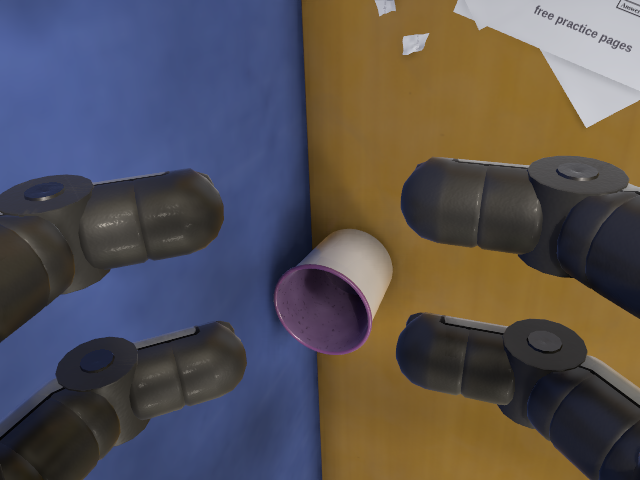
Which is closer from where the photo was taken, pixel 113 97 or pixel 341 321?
pixel 113 97

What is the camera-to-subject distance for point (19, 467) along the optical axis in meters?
0.098

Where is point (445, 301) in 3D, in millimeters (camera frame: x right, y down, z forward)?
(124, 61, 583)

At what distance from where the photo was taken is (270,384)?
58.3 cm

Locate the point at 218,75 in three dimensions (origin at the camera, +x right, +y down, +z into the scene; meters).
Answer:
(-0.071, -0.114, 0.410)

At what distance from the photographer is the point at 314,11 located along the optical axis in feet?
1.646

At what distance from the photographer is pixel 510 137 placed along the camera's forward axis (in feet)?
1.591

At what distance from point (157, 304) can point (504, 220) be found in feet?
1.059

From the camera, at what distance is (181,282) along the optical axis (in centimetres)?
41.0

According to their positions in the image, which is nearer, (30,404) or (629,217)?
(629,217)

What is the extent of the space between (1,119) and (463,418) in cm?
54.4

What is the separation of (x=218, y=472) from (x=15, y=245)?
467 millimetres

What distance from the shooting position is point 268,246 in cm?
52.8

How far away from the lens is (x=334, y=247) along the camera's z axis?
21.56 inches

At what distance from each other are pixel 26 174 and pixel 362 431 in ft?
1.790

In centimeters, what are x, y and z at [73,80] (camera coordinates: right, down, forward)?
(-12.2, -7.9, 29.3)

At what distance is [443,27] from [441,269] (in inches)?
8.75

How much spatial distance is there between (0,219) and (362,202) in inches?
19.15

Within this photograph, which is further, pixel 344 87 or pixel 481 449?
pixel 481 449

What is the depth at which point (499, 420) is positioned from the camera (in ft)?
2.048

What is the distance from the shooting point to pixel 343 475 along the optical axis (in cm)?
76.7

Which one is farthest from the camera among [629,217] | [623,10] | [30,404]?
[623,10]

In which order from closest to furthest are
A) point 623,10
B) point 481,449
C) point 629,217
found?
point 629,217 < point 623,10 < point 481,449
